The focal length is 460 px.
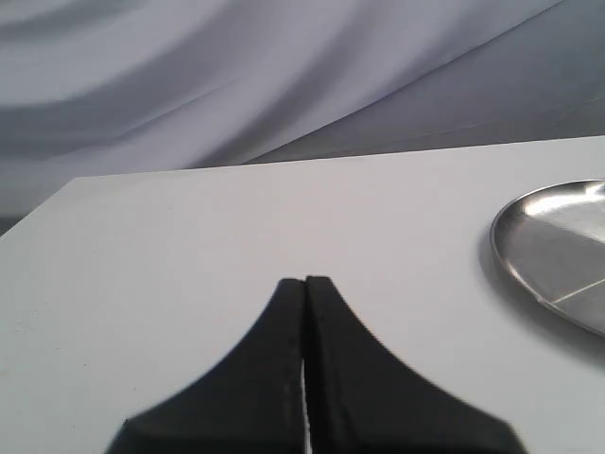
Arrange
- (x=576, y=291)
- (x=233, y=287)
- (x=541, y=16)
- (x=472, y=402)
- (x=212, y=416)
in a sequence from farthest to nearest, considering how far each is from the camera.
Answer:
(x=541, y=16) → (x=233, y=287) → (x=576, y=291) → (x=472, y=402) → (x=212, y=416)

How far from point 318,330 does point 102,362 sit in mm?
359

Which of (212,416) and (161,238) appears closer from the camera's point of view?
(212,416)

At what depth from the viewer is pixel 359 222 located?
0.517 meters

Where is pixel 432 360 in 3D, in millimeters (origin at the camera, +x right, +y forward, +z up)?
(96, 340, -112)

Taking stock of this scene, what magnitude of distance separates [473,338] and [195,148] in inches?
30.91

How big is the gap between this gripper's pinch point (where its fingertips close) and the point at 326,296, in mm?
21

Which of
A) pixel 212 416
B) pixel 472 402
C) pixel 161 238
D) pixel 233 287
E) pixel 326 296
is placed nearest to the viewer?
pixel 212 416

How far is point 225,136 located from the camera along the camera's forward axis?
0.997 meters

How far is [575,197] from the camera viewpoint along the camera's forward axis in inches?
19.30

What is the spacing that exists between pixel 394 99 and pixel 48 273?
0.707 m

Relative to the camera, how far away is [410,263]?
0.441 m

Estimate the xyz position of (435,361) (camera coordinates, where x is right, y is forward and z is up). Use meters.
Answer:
(0.097, 0.338, -0.112)

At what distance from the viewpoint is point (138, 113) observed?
0.982m

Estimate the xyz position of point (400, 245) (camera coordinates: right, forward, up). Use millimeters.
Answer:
(101, 469, -40)

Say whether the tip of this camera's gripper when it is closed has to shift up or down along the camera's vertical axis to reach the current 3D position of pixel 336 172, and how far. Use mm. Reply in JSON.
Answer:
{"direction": "up", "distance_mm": 78}

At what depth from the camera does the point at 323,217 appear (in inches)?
21.21

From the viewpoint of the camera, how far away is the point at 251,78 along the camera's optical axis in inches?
36.69

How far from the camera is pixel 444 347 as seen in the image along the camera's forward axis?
349 mm

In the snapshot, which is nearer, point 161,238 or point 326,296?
point 326,296

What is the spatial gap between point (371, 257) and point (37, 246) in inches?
16.25

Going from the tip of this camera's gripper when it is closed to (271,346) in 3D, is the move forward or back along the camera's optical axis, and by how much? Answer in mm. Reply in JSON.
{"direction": "back", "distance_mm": 39}

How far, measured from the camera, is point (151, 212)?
61.6 cm

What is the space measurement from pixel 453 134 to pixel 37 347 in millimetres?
847

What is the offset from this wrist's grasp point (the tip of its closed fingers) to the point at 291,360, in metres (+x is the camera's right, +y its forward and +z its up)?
(-0.003, -0.043, 0.007)

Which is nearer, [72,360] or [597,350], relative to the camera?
[597,350]

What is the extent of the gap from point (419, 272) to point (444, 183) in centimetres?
17.9
